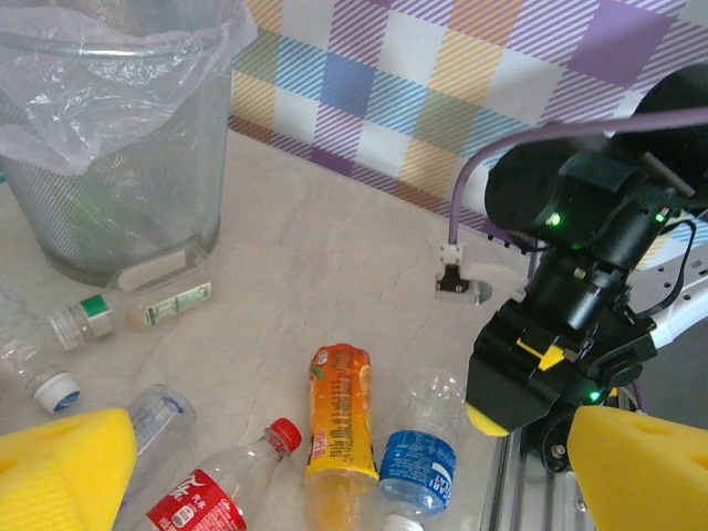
Where along the depth axis is the bag-lined grey bin at <112, 145>, counting from the camera? Round it. Don't use digits.
=> Fourteen inches.
In this picture, how far from the camera is the spot at pixel <333, 155>? Round it. Don't use digits.
=> Thirty-two inches.
between the red-label bottle at <211, 499> and the spot at pixel <241, 436> which is further from camera
=> The spot at pixel <241, 436>.
Depth estimate for the blue label at <420, 466>, please. Round it. Don't use digits.
=> Fourteen inches.
From the camera's point of view, which is nearer: the spot at pixel <197, 356> or the spot at pixel <298, 40>?
=> The spot at pixel <197, 356>.
